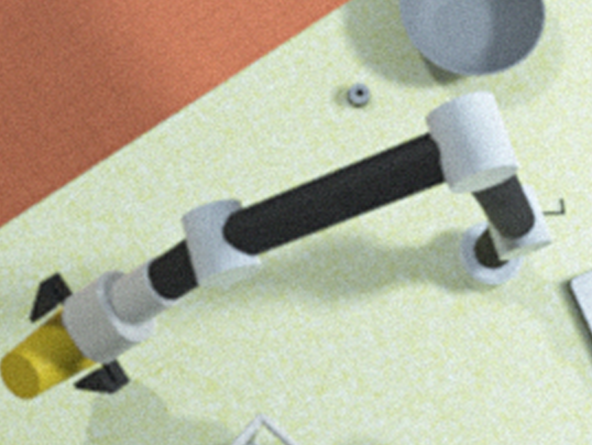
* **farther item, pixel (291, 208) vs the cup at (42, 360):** cup at (42, 360)
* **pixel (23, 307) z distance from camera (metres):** 1.28
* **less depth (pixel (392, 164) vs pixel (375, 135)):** pixel (392, 164)
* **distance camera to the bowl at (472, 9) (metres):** 1.42
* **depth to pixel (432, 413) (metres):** 1.29
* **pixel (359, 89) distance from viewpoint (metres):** 1.37
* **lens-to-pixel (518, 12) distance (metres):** 1.40
